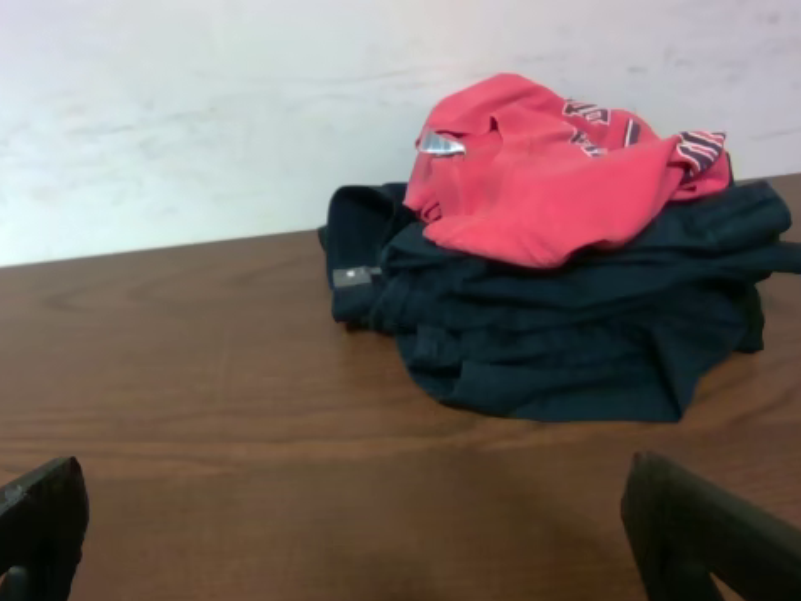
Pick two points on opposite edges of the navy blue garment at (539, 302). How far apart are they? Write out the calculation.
True span ≈ 28.2 cm
Endpoints: (334, 303), (760, 301)
Apparent span = √((760 - 334)² + (303 - 301)²) = 426 px
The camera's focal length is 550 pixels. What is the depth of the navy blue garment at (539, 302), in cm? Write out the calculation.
Distance = focal length × true span / apparent span = 550 × 28.2 / 426 = 36.4 cm
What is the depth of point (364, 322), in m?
0.43
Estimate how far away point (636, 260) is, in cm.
33.2
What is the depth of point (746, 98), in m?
0.54
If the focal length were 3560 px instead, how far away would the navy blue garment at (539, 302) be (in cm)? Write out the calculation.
Distance = focal length × true span / apparent span = 3560 × 28.2 / 426 = 235.7 cm
